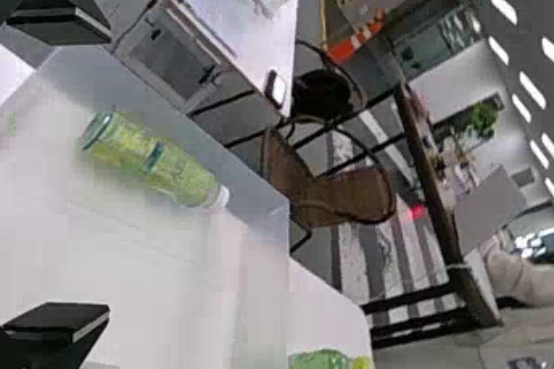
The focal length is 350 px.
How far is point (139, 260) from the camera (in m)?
0.373
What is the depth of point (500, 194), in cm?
119.1
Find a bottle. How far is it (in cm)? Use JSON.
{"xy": [118, 142], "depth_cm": 35.5}
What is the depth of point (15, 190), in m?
0.304
